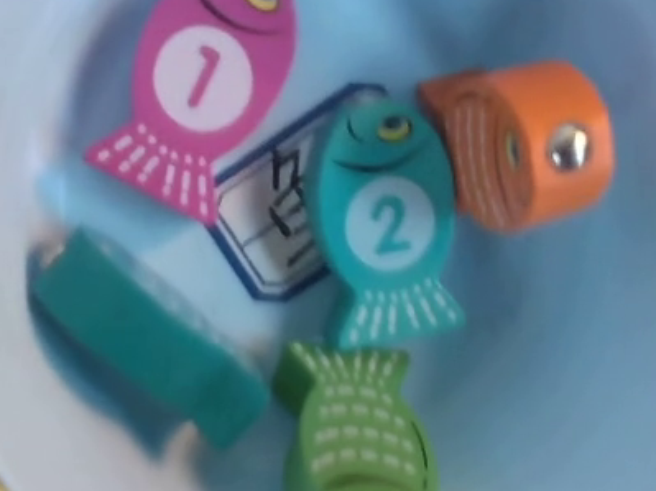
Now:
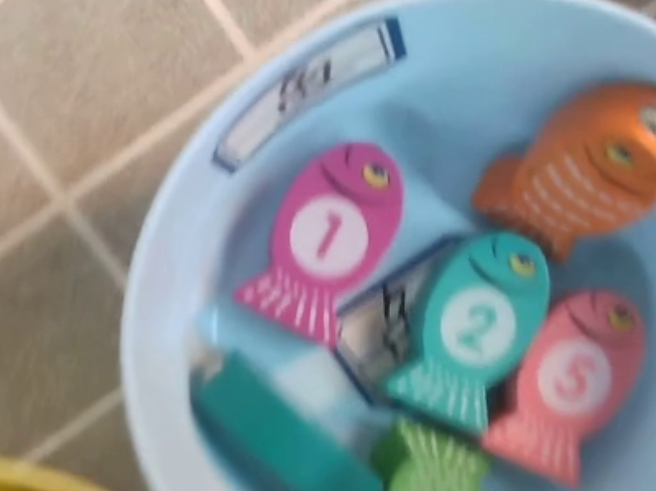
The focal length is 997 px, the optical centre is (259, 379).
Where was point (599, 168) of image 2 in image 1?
moved
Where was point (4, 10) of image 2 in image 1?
out of view
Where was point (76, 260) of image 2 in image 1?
out of view
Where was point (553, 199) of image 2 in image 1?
moved
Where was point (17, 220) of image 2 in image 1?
out of view
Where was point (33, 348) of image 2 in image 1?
out of view
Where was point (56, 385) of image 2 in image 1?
out of view
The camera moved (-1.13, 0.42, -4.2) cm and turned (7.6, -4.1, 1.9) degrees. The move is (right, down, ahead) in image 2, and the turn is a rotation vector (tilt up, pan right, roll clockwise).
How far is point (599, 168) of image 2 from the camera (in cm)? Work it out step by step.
Match in image 1: it moved, so can't triangulate
Depth by eye ≈ 18.6 cm
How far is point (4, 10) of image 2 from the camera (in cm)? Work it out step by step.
Match in image 1: out of view, so can't triangulate
Depth by eye ≈ 21.2 cm
